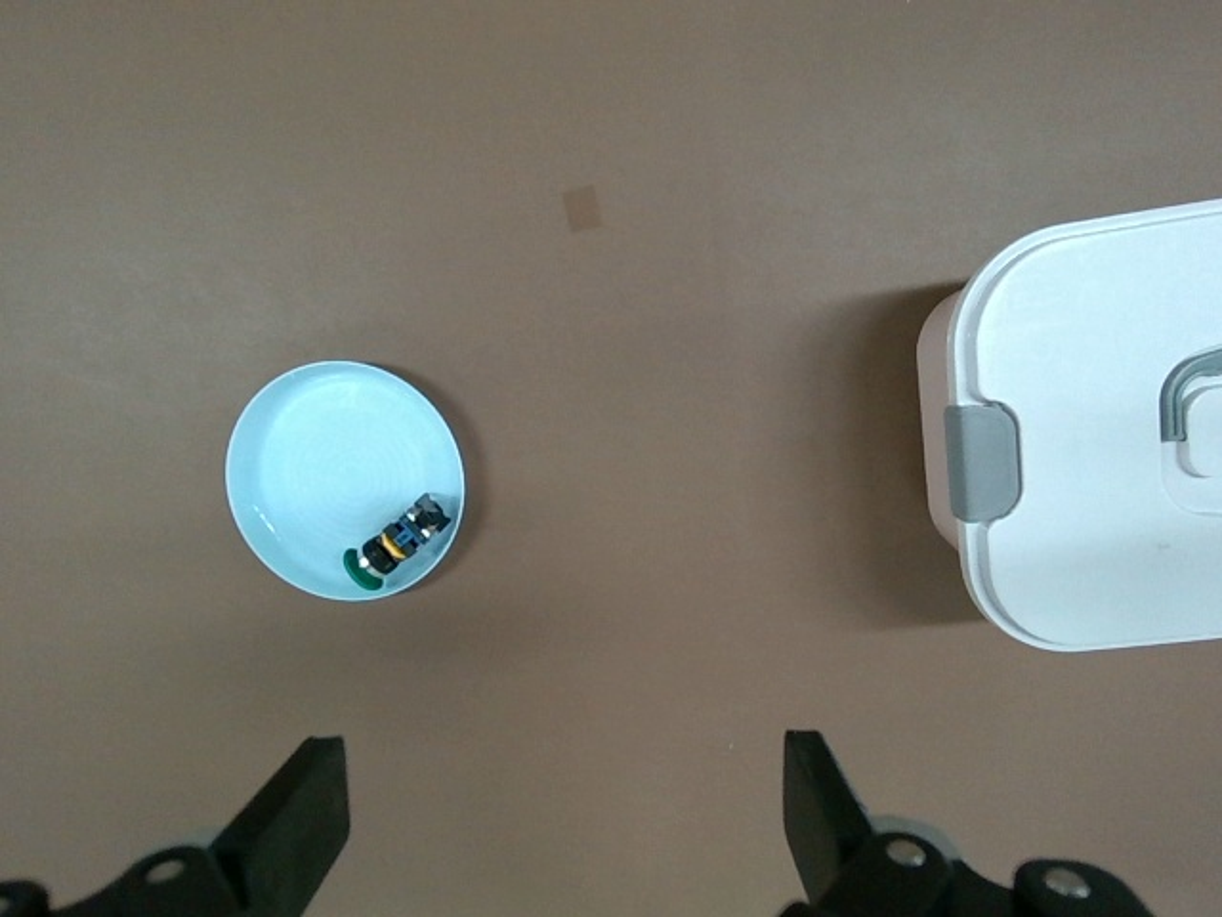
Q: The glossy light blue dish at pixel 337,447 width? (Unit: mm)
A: About 188 mm.
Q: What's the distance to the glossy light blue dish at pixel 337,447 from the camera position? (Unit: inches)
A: About 22.5 in.
